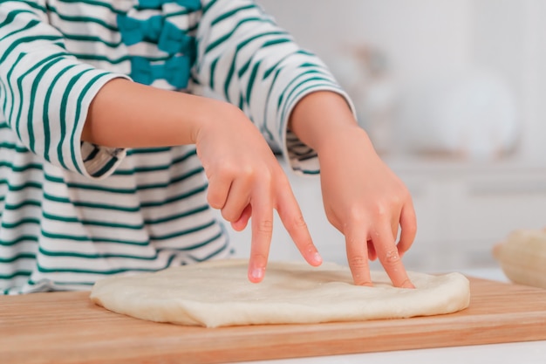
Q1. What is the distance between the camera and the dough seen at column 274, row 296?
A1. 629 mm

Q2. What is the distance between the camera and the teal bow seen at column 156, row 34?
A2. 834 mm

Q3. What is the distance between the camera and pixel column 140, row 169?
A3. 844 mm

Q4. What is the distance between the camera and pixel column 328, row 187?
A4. 680 mm

